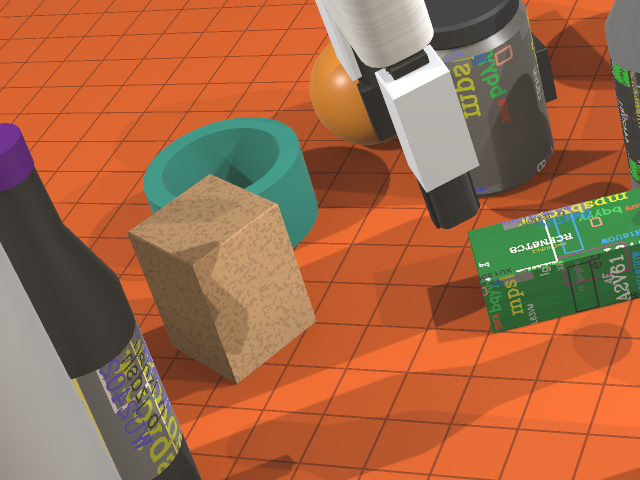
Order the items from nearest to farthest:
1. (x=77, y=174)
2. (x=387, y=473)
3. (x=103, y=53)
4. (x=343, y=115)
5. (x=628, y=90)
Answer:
(x=387, y=473)
(x=628, y=90)
(x=343, y=115)
(x=77, y=174)
(x=103, y=53)

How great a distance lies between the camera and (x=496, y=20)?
936mm

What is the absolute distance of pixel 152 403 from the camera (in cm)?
80.1

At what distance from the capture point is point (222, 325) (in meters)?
0.897

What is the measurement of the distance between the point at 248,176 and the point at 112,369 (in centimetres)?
31.5

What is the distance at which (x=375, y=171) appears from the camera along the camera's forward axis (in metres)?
1.054

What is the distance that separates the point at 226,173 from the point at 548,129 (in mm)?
211

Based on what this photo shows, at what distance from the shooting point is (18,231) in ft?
2.416

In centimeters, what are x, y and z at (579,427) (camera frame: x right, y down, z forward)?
(13.0, 9.4, 82.4)

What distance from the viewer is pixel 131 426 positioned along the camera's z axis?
79.3cm

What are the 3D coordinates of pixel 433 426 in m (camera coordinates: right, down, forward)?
(0.059, 0.096, 0.851)

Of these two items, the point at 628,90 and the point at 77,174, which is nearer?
the point at 628,90

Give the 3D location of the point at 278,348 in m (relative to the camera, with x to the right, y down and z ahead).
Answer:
(-0.023, 0.061, 0.931)

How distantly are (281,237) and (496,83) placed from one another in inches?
6.24

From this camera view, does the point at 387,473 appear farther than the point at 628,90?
No

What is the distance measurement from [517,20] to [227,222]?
8.28 inches

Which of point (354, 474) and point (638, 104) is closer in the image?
point (354, 474)

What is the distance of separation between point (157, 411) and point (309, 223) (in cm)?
24.4

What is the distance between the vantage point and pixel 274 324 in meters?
0.923

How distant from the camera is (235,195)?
913 mm

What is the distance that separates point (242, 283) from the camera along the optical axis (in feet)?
2.943

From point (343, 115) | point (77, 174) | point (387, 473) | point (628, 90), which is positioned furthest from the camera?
point (77, 174)

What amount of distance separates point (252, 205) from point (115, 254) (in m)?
0.182
